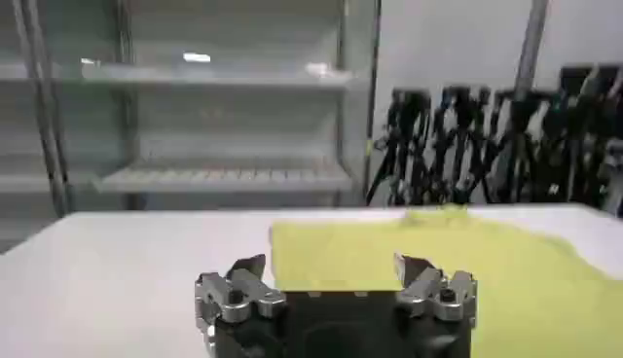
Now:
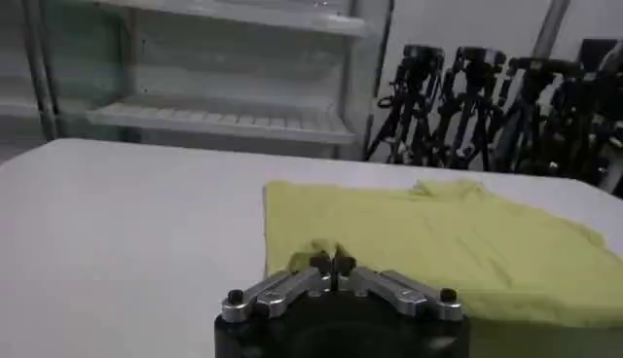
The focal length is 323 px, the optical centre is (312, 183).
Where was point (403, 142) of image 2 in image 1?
[402, 180]
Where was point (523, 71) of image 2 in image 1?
[509, 102]
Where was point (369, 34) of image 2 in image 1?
[358, 83]
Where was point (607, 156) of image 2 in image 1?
[606, 174]
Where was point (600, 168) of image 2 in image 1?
[601, 188]
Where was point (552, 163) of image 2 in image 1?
[552, 187]
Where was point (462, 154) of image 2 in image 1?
[462, 186]
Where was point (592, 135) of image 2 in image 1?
[587, 156]
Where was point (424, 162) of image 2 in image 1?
[426, 198]
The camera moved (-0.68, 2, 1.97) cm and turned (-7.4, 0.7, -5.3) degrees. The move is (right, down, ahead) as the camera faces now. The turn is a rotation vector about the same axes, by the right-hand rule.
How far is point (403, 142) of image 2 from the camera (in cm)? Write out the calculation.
Same point in image 1: (402, 180)
Lens distortion: small
With the camera's turn undone = (402, 180) rotated by (7.4, -0.7, 5.3) degrees = (400, 146)
Shift in y = 146 - 142 = 4 px, too small to triangulate
Depth by eye ~ 130.1 cm
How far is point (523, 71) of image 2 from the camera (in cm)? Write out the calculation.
Same point in image 1: (509, 102)
Lens distortion: small
With the camera's turn undone = (509, 102) rotated by (7.4, -0.7, 5.3) degrees = (520, 76)
Shift in y = 76 - 71 = 5 px, too small to triangulate
Depth by eye ~ 143.6 cm
